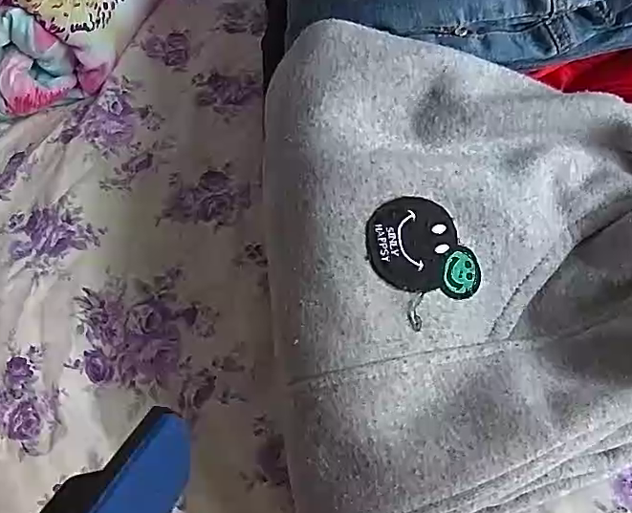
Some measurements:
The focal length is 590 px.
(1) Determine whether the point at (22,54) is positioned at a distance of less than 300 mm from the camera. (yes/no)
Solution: No
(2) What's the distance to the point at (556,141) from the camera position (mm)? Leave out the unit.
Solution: 231
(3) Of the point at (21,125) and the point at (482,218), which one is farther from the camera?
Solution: point at (21,125)
